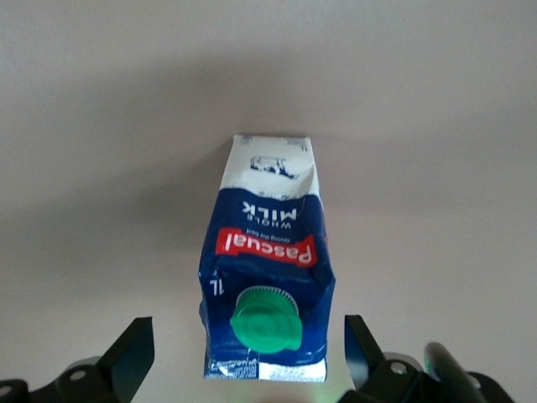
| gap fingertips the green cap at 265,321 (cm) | 1.4 |
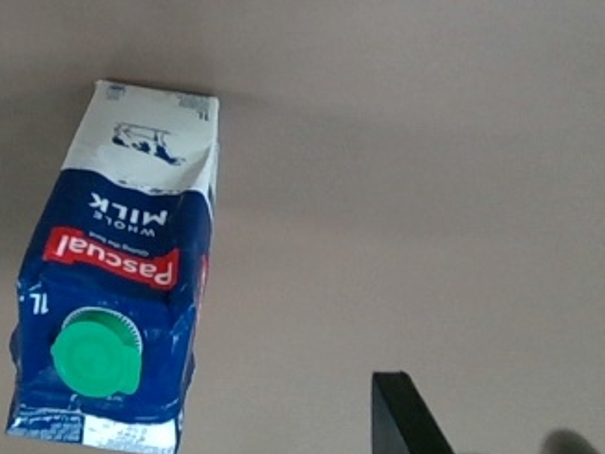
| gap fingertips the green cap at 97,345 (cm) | 10.8 |
